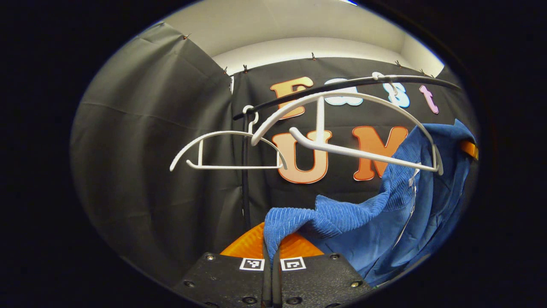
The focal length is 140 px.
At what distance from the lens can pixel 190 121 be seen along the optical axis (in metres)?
0.53

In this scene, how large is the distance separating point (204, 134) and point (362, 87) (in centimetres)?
95.2

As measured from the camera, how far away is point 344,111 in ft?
2.06

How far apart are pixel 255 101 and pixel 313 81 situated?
40.2 centimetres

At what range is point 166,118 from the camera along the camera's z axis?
39.3cm

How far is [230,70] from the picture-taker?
3.162ft

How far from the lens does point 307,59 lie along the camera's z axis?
73.6 centimetres

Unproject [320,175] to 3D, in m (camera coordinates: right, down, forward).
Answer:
(0.246, 0.114, 0.663)

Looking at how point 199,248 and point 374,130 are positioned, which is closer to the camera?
point 199,248

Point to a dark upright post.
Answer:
(244,179)

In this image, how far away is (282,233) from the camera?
0.09 meters

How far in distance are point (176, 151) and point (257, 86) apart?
708 millimetres

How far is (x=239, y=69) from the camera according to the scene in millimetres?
951

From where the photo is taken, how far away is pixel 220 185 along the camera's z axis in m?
0.68

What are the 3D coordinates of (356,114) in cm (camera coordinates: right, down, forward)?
(44.9, -25.6, 60.5)

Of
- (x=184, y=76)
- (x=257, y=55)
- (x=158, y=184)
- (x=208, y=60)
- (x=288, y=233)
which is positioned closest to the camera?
(x=288, y=233)

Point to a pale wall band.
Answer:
(299, 45)

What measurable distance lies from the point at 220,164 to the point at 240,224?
45.2cm

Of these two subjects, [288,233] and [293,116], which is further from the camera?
[293,116]
